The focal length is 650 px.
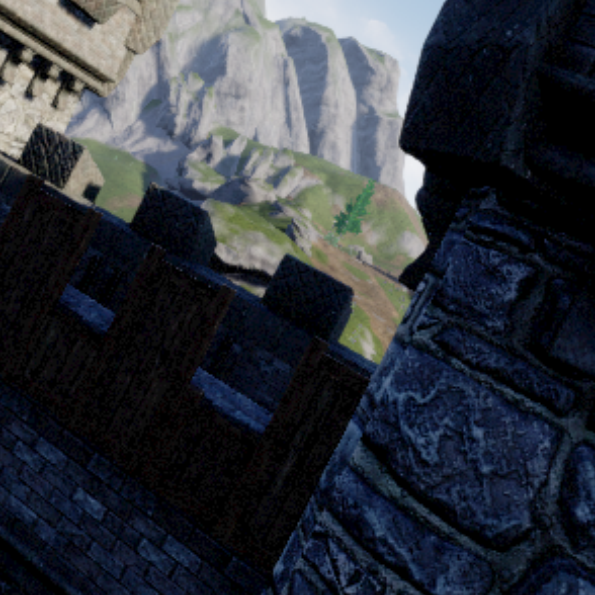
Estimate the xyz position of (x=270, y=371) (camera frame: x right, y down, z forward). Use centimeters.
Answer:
(-49, 111, 1081)

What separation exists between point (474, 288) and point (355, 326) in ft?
163

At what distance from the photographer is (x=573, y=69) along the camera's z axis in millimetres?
3338

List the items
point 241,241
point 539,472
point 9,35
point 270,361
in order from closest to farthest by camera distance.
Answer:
1. point 539,472
2. point 270,361
3. point 9,35
4. point 241,241

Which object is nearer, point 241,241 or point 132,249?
point 132,249

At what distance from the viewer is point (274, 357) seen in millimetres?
10797

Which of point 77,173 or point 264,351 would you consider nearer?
point 264,351

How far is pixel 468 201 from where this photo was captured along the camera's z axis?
4.22 meters

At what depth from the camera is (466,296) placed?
3.97m

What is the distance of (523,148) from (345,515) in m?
2.35

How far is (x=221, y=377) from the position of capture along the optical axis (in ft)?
36.0

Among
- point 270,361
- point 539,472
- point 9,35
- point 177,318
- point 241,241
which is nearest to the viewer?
point 539,472

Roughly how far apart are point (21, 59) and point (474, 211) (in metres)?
11.8

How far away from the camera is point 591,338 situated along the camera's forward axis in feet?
11.9

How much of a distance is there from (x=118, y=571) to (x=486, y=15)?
665 cm

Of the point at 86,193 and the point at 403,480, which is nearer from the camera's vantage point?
the point at 403,480

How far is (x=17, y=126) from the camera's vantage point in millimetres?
13911

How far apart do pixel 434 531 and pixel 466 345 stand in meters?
1.05

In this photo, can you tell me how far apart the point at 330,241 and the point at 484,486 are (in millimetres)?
71755

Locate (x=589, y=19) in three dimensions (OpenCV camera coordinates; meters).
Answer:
(1.51, -1.46, 3.32)

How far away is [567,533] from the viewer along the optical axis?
3809mm

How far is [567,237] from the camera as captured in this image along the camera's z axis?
12.5ft

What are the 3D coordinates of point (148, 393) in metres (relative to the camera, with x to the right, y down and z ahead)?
(-1.63, 0.98, 7.10)
